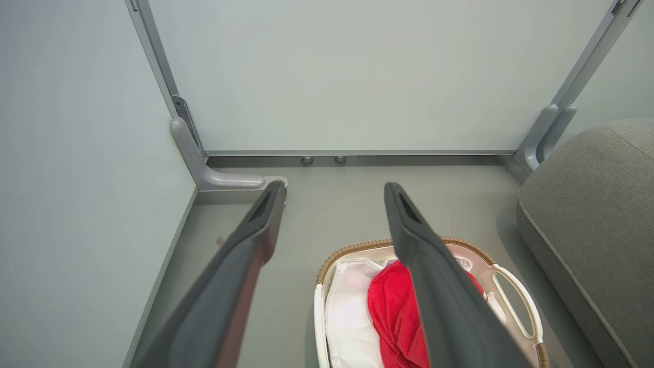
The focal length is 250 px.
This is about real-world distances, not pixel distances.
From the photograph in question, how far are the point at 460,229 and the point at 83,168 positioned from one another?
0.719 meters

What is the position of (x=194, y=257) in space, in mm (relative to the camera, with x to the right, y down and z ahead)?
(-290, 177, 536)

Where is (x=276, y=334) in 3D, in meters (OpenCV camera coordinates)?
(-0.091, 0.284, 0.439)

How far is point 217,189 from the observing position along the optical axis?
0.574 metres

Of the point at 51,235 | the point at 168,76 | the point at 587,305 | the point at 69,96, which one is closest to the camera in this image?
the point at 51,235

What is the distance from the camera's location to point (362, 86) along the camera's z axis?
58.0 centimetres

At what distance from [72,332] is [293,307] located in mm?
319

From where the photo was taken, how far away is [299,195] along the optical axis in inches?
26.69

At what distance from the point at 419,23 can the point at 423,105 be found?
0.190 metres

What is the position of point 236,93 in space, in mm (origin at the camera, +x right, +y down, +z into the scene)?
(-207, -189, 565)

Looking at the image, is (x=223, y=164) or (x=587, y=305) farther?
(x=223, y=164)

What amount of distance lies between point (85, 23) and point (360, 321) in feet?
1.812

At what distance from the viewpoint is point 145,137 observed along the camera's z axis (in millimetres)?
388

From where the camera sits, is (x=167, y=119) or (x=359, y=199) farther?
(x=359, y=199)

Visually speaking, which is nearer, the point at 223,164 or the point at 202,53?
the point at 202,53

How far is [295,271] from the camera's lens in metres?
0.526

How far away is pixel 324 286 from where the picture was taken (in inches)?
14.44

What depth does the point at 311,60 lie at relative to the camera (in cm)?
53.0

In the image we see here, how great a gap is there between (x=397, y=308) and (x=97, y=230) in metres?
0.441

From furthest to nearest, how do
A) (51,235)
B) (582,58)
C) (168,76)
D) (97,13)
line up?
1. (582,58)
2. (168,76)
3. (97,13)
4. (51,235)

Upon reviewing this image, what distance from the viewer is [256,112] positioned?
0.601 meters

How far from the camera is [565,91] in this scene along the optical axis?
628 mm

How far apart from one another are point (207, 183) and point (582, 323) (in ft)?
2.568
